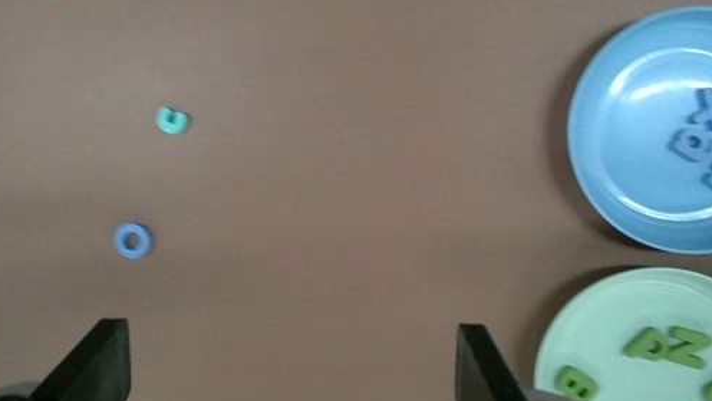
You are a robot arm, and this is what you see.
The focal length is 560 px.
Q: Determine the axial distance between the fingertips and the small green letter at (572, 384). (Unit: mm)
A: About 297 millimeters.
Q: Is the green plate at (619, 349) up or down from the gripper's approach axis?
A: Down.
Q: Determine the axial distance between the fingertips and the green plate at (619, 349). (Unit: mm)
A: About 299 millimeters.
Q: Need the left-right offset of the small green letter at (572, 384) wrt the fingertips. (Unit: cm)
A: 21.9 centimeters right.
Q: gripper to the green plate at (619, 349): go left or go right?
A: Right.
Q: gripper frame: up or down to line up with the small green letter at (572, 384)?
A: Down.
